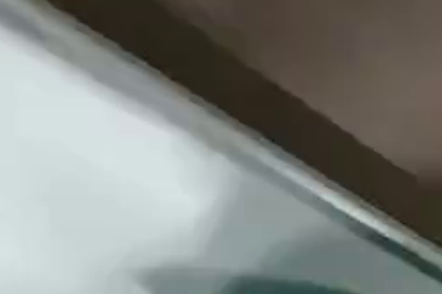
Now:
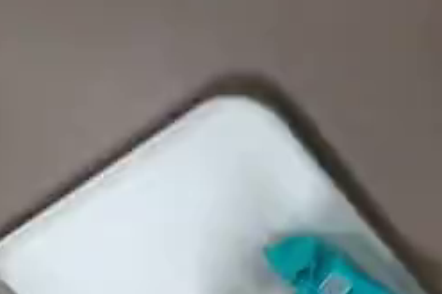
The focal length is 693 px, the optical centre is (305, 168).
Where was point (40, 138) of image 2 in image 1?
out of view
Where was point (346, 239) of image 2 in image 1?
[318, 242]
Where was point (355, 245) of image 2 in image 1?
[340, 245]
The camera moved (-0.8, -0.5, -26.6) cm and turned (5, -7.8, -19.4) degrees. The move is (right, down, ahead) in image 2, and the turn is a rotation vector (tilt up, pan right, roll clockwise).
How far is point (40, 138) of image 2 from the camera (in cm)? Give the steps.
In image 1: out of view, so can't triangulate
Depth ≈ 43.8 cm
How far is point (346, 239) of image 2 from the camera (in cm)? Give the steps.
In image 1: (318, 242)
Lens distortion: small
With the camera's turn undone = (318, 242) rotated by (-5, 7.8, 19.4) degrees = (376, 320)
Disparity in y = 320 - 239 = 81 px
Pixels from centre = 320 - 168 = 152 px
Depth = (focal length * move down - pixels from centre * move ahead) / disparity = (693 * (-0.5) - 152 * (-26.6)) / 81 = (-346.5 - (-4043.2)) / 81 = 3696.7 / 81 = 45.6 cm
